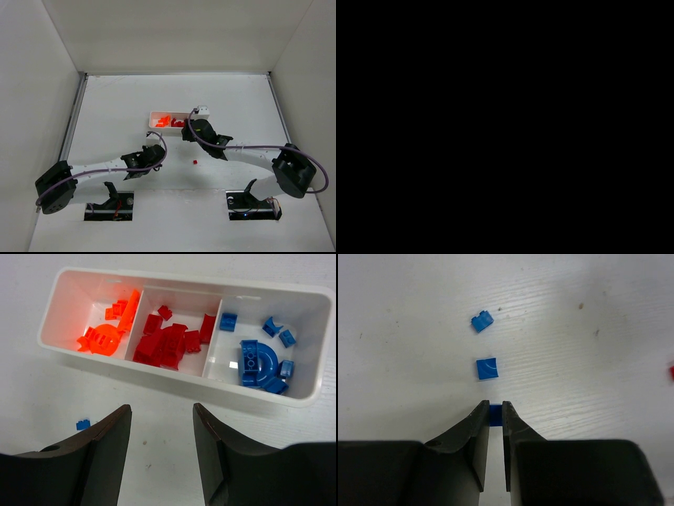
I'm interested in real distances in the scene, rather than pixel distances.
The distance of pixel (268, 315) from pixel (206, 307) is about 6.4 centimeters.
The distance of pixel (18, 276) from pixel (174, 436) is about 36.6 centimeters.
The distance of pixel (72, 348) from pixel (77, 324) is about 3.4 centimeters.
